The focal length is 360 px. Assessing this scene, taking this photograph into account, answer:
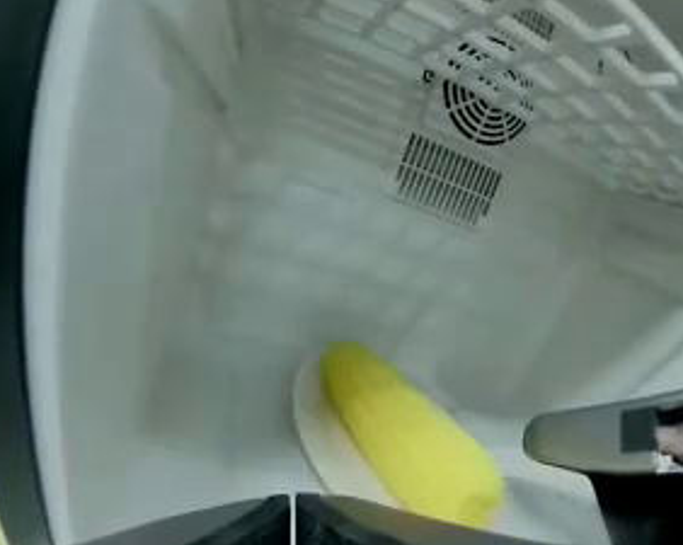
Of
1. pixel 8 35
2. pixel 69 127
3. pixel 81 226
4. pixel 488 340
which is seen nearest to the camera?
pixel 8 35

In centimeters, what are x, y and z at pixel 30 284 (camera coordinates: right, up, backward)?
(-9.2, -0.1, -8.6)

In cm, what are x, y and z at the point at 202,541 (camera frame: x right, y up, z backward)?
(-3.0, -6.1, -6.5)

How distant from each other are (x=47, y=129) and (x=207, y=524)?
11.1 cm

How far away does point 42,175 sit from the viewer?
0.079 m

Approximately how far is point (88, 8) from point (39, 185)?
0.050 meters

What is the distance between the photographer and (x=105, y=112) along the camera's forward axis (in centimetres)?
9.8

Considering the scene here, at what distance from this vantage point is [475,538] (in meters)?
0.066

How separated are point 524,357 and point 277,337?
0.811 feet

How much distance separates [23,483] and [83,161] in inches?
5.33

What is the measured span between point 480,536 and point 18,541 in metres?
0.211

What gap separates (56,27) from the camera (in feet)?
0.220

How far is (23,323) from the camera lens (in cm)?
8.8

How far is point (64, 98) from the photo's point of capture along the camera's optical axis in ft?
0.253

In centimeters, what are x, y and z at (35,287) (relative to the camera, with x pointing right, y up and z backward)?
(-9.1, -0.2, -8.7)

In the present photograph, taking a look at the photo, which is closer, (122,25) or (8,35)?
(8,35)

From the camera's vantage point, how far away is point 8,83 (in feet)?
0.215

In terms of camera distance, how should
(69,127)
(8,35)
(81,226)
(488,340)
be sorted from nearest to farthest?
(8,35)
(69,127)
(81,226)
(488,340)

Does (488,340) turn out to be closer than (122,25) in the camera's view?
No

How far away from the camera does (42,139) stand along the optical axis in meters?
0.076

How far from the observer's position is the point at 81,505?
5.39 inches

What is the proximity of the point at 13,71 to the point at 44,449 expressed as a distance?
0.441 feet

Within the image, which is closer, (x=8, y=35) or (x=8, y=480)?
(x=8, y=35)
